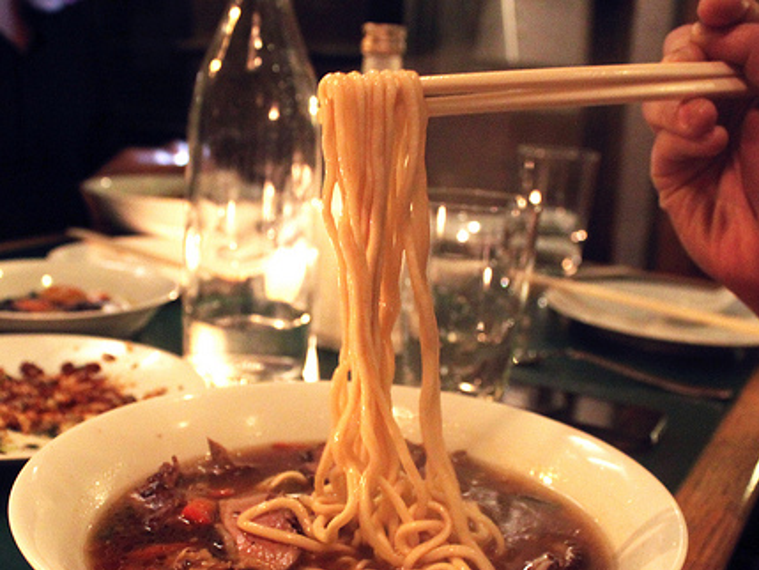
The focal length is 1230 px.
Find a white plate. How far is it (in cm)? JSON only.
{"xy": [659, 323], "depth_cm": 76.0}
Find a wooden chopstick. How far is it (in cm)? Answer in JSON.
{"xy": [609, 84], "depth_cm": 46.0}
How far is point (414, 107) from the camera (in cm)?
44.2
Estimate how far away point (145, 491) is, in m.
0.45
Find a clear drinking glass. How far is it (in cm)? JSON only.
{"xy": [473, 289], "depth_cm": 61.7}
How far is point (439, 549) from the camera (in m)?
0.45
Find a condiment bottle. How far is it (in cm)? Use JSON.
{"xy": [374, 59], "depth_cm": 62.9}
